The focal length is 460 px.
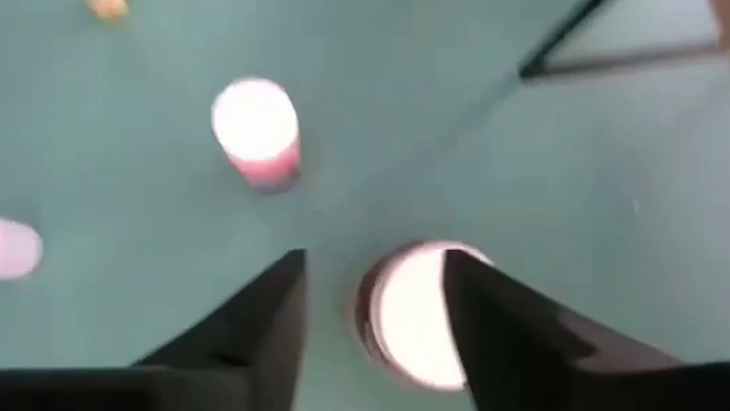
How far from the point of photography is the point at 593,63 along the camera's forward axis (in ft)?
1.06

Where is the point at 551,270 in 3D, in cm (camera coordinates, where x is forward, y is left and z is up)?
(28.9, -11.4, -4.0)

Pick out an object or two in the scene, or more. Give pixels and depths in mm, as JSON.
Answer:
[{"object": "pink white-capped bottle", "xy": [259, 129], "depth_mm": 207}, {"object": "round white-capped medicine bottle", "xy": [414, 314], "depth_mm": 162}]

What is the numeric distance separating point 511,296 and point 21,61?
326 millimetres

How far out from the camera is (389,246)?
28.0 cm

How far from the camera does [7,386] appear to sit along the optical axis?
0.03m

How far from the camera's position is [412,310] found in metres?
0.16

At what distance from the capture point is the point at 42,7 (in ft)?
0.92

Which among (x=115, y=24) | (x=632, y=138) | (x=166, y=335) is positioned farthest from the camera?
(x=632, y=138)

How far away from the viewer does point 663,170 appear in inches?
12.31

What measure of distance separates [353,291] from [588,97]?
20.7 cm

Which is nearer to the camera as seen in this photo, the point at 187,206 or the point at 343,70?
the point at 187,206

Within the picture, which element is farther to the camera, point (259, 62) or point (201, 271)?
point (259, 62)

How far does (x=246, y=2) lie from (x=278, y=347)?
28.4 cm

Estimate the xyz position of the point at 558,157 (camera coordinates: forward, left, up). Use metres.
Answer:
(0.305, -0.126, 0.031)

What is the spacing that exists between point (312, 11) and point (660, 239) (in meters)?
0.27

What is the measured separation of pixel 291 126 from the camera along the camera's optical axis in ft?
0.69

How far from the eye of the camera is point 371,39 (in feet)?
1.00
